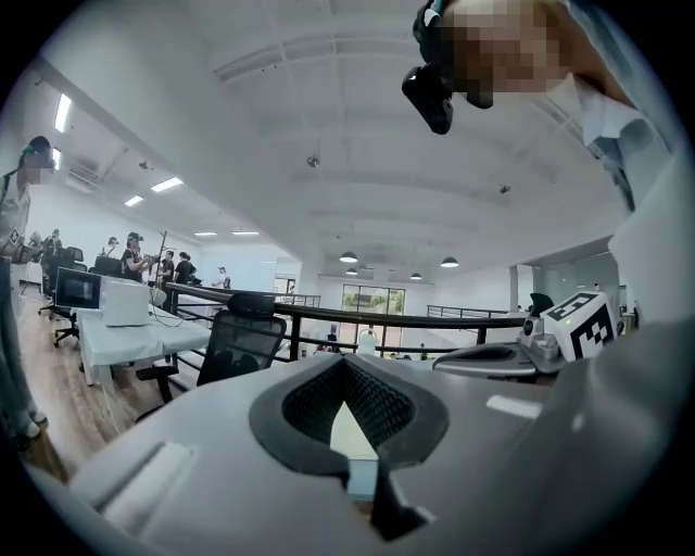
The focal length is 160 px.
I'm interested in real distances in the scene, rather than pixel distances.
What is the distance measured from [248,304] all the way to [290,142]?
2.869 meters

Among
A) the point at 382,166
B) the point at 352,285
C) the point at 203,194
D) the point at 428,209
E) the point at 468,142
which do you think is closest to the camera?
the point at 203,194

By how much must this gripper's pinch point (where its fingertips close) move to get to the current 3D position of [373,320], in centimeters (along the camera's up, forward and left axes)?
(-25.5, 93.9, -19.0)

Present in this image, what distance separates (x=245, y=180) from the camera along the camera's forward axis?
2.090 meters

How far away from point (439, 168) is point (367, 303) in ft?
16.512

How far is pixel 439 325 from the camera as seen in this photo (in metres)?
1.014

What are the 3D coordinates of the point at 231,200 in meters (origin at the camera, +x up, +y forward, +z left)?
(1.049, 1.941, 1.570)

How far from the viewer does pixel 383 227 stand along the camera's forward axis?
16.825ft

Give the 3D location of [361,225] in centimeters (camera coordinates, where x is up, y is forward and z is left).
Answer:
(159.5, 516.3, -58.5)

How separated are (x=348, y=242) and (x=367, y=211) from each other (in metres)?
1.969

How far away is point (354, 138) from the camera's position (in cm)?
227.0

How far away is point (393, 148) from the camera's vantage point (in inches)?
93.78

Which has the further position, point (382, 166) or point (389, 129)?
point (382, 166)

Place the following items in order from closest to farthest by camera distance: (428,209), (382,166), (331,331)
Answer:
(382,166), (428,209), (331,331)

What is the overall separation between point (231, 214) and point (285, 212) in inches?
58.80

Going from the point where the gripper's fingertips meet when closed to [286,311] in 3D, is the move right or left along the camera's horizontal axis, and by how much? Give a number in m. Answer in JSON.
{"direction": "left", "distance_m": 0.401}

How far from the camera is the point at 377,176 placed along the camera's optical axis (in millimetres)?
3143

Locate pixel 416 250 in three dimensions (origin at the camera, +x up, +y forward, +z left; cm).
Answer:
(95.6, 612.6, -290.7)

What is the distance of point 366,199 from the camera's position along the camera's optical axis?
391.5 cm

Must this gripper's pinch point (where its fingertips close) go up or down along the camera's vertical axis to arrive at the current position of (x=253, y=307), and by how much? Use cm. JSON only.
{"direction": "down", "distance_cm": 16.2}

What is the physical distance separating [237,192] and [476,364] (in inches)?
110.80

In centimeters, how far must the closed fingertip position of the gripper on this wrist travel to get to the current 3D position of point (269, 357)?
93.5

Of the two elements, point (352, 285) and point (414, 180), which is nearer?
point (414, 180)

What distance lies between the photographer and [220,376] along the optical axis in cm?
72.7

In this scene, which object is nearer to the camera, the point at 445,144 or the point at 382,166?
the point at 445,144

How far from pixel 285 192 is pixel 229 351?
337.6 centimetres

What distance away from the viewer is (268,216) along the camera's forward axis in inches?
114.54
